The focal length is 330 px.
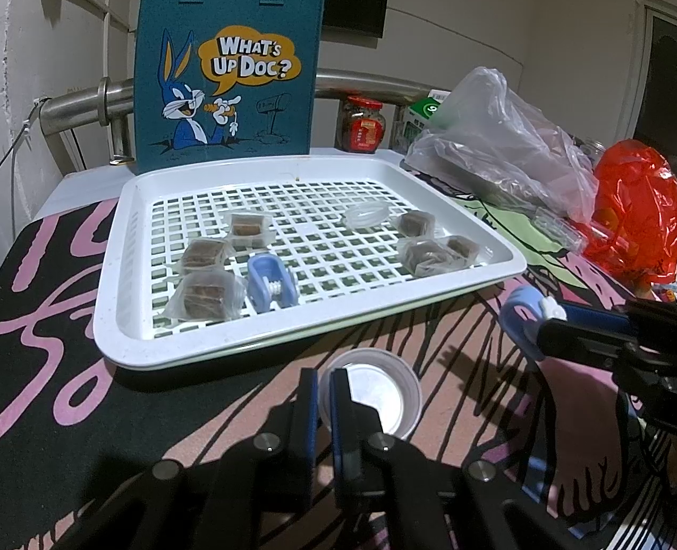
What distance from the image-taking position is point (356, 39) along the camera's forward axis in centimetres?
142.6

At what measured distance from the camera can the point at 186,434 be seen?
0.433 feet

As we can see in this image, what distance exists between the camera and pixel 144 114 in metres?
0.338

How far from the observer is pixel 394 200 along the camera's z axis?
0.367 meters

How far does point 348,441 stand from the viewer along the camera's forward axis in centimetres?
7.8

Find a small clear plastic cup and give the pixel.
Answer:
(375, 396)

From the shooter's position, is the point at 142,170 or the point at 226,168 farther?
the point at 142,170

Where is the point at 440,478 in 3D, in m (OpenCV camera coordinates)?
(0.027, 0.051, 0.069)

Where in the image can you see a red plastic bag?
[641,210]

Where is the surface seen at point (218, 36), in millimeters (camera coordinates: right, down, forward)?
(-156, -327, 334)

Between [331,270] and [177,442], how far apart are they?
0.155 metres

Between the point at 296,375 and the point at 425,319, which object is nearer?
the point at 296,375

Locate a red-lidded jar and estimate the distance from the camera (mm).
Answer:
[361,125], 535 mm

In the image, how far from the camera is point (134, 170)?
15.68 inches

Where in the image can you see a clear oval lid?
(366, 214)

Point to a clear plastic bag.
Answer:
(498,146)

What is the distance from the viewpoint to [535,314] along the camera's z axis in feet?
0.454

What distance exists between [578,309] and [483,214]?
28.2cm

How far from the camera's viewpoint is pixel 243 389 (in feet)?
0.525

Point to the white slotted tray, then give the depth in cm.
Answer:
(315,313), 16.1 cm

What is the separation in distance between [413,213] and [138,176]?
283 mm

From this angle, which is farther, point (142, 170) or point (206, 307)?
point (142, 170)

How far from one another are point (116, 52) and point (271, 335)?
4.192ft
